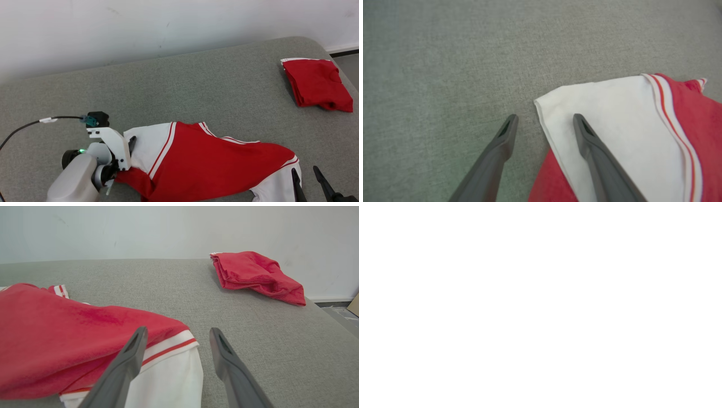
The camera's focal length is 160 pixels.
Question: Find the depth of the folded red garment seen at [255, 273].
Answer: 28cm

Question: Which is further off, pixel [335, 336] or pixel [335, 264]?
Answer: pixel [335, 264]

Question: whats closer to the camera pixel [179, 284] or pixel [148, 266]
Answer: pixel [179, 284]

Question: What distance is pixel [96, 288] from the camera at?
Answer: 26cm

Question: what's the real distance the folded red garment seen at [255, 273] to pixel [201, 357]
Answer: 19cm

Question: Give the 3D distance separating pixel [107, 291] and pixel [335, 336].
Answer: 36cm

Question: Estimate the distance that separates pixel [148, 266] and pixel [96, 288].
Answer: 14cm

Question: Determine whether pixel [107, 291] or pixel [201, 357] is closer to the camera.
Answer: pixel [201, 357]

